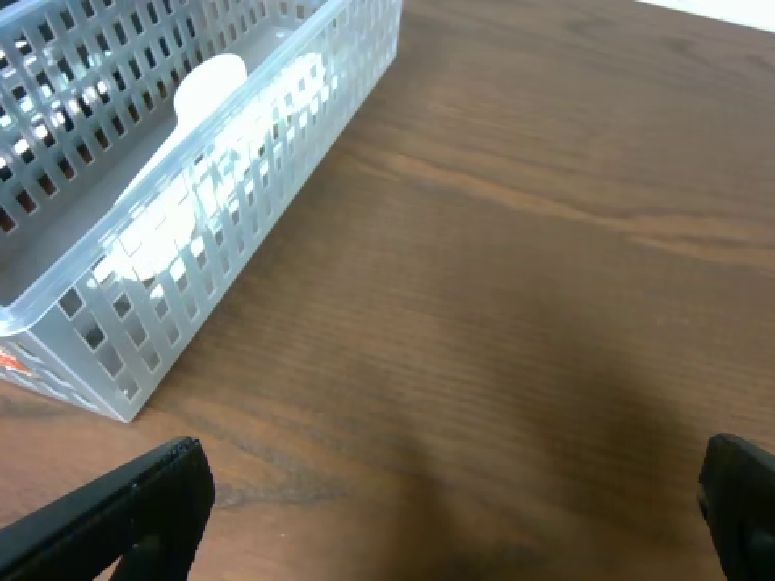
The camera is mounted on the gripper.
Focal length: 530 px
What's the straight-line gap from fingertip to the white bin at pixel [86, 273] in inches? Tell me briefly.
Looks like 5.1 inches.
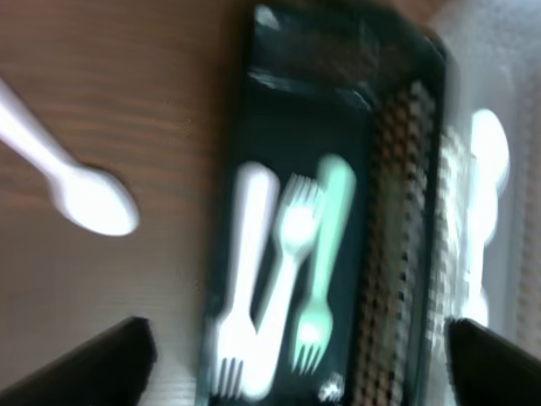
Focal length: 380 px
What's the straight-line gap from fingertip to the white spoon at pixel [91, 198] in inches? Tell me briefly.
Looks like 8.2 inches.
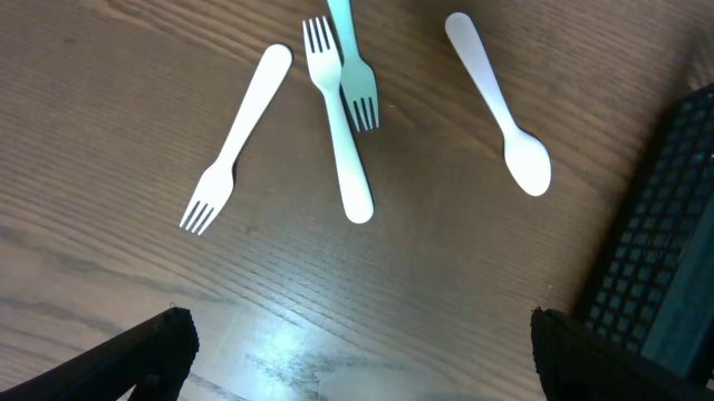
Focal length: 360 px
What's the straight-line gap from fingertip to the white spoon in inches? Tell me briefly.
Looks like 9.6 inches.
